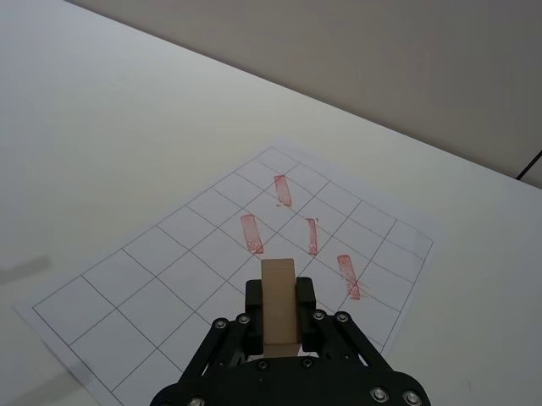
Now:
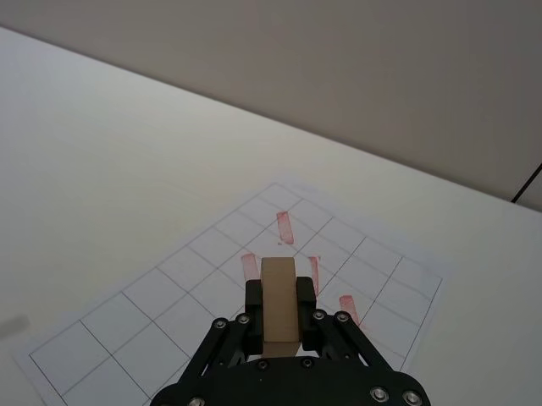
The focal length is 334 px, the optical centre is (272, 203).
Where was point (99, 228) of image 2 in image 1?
[96, 187]
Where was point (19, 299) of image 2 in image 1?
[19, 255]
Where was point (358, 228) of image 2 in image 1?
[354, 193]
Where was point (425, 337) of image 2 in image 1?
[418, 294]
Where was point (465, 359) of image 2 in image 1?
[454, 313]
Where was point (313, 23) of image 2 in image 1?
out of view
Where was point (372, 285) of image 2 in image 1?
[368, 246]
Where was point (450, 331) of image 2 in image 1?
[441, 288]
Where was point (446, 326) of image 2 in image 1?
[437, 283]
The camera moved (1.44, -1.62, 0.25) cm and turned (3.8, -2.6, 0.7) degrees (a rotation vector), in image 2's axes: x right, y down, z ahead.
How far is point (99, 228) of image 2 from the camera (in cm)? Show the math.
In image 1: (96, 187)
Lens distortion: small
Corrected for the turn = (96, 187) rotated by (-3.8, 2.6, -0.7) degrees = (115, 211)
Disparity in y = 211 - 228 = -17 px
Pixels from centre = 211 - 203 = 8 px
Depth = (focal length * move down - pixels from centre * move ahead) / disparity = (334 * (-1.62) - 8 * 0.25) / (-17) = (-541.08 - 2) / (-17) = -543.08 / (-17) = 31.9 cm
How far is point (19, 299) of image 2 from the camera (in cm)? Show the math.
In image 1: (19, 255)
Lens distortion: small
Corrected for the turn = (19, 255) rotated by (-3.8, 2.6, -0.7) degrees = (40, 279)
Disparity in x = 40 - 19 = 21 px
Pixels from centre = 40 - 272 = -232 px
Depth = (focal length * move right - pixels from centre * move ahead) / disparity = (334 * 1.44 - (-232) * 0.25) / 21 = (480.96 - (-58)) / 21 = 538.96 / 21 = 25.7 cm
